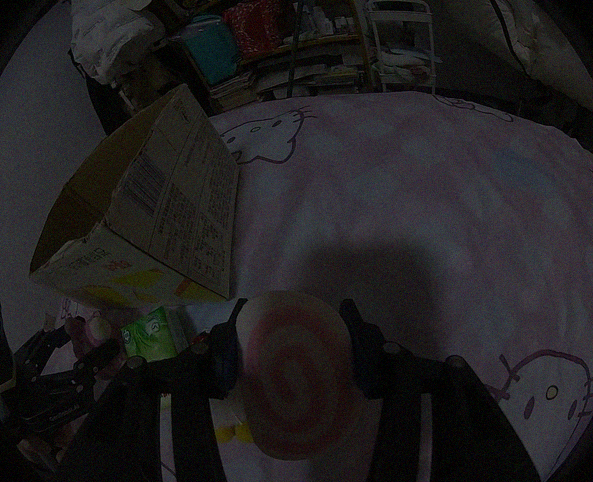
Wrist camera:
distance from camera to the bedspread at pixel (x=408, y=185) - 6.4 inches
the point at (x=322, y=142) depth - 8.5 inches
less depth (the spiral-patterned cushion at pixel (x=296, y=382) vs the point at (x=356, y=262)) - the spiral-patterned cushion at pixel (x=296, y=382)
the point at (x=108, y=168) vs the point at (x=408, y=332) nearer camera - the point at (x=408, y=332)
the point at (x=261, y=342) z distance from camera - 3.4 inches
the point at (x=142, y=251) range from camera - 3.6 inches
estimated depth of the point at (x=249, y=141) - 10.2 inches
